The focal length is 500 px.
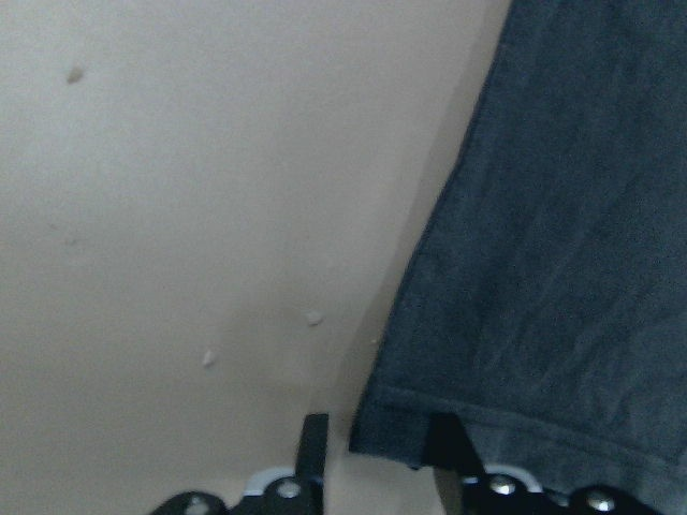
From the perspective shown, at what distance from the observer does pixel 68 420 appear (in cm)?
13.6

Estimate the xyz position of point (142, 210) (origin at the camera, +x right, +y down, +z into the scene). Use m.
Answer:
(-0.055, -0.014, 0.137)

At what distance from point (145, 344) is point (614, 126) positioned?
0.17 m

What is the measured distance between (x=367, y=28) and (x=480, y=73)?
4.0 centimetres

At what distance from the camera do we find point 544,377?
0.553 ft

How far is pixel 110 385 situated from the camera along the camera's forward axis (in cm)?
13.8

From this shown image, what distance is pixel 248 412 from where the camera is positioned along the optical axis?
0.486ft

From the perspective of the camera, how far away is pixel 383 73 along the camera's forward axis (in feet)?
0.51

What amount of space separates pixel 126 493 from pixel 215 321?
5.4 cm

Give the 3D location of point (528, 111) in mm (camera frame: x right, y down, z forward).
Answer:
(61, -49, 165)

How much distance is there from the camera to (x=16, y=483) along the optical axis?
13.4cm

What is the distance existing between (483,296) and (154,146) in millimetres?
110

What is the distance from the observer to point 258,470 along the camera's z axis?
5.91 inches

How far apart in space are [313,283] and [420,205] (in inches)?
1.65

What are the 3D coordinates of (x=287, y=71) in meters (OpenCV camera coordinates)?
(-0.017, -0.055, 0.146)

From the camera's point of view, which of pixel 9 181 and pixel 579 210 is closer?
pixel 9 181

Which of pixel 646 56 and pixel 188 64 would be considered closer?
pixel 188 64

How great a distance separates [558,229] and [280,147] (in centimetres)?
9.6

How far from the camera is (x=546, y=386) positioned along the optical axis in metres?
0.17

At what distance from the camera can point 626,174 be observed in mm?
173

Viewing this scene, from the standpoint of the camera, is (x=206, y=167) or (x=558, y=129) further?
(x=558, y=129)
